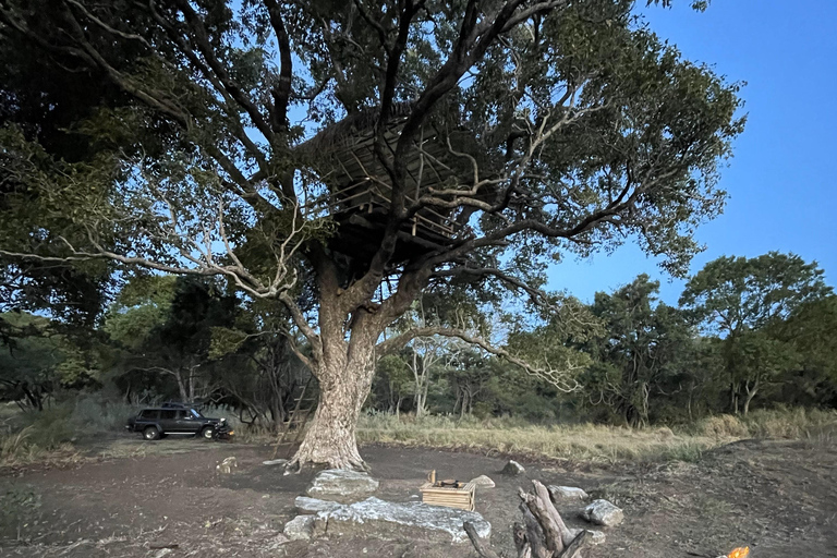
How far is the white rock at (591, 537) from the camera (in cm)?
524.2
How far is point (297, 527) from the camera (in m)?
5.059
